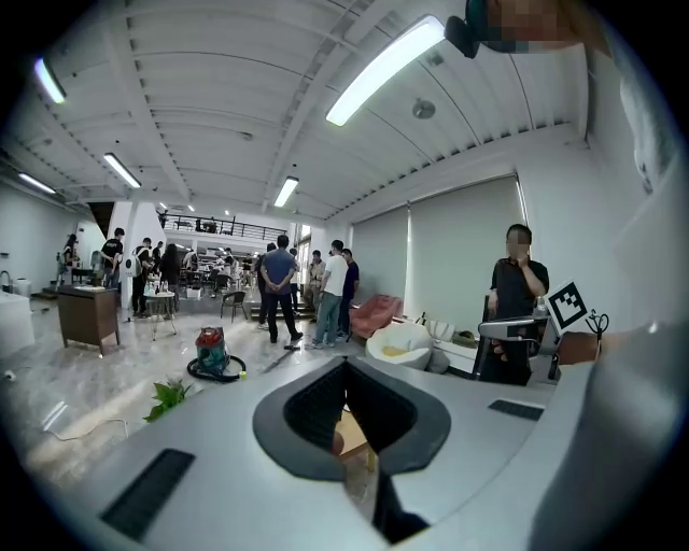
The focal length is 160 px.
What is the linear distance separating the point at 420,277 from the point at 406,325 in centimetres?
82.3

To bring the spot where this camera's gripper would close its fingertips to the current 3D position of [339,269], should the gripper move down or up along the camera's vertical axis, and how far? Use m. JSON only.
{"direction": "up", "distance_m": 0.185}

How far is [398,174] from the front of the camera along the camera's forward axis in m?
2.42

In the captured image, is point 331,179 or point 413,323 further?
point 331,179

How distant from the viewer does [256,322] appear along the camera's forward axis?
10.924 feet

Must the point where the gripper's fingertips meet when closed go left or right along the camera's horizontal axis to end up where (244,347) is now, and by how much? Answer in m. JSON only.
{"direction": "left", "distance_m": 1.461}

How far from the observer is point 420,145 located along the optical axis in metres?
1.70

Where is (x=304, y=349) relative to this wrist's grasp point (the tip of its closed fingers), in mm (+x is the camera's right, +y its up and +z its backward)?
(-603, -1044, -2245)

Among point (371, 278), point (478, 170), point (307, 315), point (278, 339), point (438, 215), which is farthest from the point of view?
point (307, 315)

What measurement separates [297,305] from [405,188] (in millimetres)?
4015

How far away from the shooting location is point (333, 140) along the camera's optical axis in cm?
178.0

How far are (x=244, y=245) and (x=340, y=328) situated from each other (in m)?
4.23

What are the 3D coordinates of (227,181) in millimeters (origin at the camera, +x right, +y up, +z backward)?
(-2338, 1976, -2610)

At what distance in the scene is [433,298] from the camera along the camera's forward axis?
228.1 centimetres

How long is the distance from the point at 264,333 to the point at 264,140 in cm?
313.2

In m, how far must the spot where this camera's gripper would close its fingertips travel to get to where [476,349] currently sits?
2.31

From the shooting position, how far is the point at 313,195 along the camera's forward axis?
335.9 cm

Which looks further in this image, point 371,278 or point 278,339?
point 371,278

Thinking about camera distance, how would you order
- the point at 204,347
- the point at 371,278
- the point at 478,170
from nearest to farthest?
the point at 204,347 < the point at 478,170 < the point at 371,278

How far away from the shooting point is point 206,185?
262.2 cm

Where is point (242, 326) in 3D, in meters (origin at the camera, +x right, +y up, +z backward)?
(-2.025, -0.983, -2.925)

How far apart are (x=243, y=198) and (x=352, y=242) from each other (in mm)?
2973

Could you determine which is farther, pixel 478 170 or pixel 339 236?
pixel 339 236

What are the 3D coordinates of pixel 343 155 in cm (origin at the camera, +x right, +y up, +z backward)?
(1.8, 182.6, -207.8)

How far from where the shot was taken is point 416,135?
1530 millimetres

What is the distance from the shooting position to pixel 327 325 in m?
2.64

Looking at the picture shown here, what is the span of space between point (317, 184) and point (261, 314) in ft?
9.21
